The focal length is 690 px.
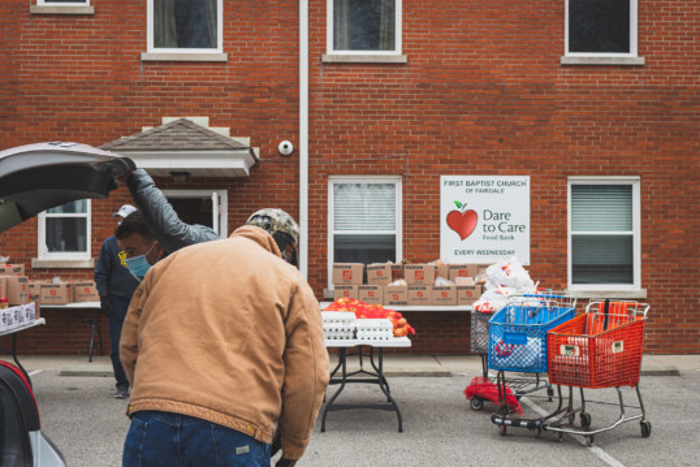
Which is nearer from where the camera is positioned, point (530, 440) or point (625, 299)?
point (530, 440)

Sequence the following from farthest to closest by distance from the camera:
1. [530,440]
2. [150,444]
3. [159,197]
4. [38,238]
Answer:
[38,238]
[530,440]
[159,197]
[150,444]

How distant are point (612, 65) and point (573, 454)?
7583mm

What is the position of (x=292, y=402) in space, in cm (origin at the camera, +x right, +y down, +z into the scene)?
(-22, 63, 257)

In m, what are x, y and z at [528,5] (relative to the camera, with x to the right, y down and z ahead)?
(2.93, -3.72, 11.37)

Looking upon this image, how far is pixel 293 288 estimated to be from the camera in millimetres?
2604

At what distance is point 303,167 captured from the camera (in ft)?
36.2

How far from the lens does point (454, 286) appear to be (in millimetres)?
10571

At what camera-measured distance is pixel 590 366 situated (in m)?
5.96

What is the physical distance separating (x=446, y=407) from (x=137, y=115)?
682 cm

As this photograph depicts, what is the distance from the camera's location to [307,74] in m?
11.1

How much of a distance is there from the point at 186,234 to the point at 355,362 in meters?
7.24

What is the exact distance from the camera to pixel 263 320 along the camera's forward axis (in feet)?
8.21

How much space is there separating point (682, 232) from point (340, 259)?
5640 millimetres

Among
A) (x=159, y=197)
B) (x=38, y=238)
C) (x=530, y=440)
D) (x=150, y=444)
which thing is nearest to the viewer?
(x=150, y=444)

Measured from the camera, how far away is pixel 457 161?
11271 millimetres

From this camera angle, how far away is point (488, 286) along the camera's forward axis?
27.2 ft

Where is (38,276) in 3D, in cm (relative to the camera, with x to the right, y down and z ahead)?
(-495, 68, 1097)

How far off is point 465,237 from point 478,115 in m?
2.00

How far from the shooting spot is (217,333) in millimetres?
2457

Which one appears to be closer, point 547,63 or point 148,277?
point 148,277

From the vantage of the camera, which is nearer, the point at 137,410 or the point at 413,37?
the point at 137,410

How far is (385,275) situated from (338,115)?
2705 millimetres
